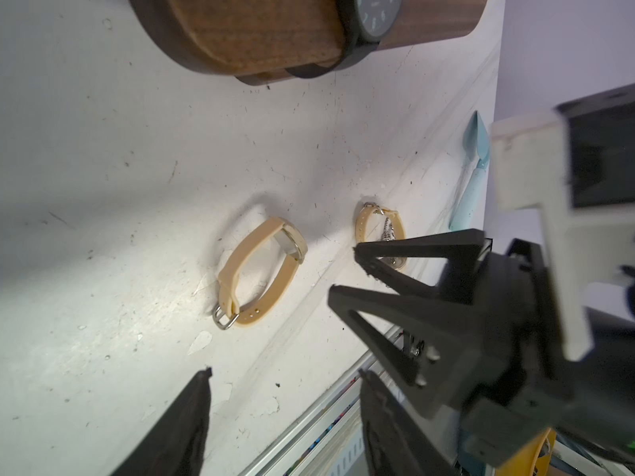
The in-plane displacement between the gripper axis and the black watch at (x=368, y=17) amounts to 3cm to the right and 11cm up.
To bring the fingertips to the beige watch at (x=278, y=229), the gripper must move 1cm to the left, 1cm up and 9cm forward.
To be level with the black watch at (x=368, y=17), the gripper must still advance 7cm.
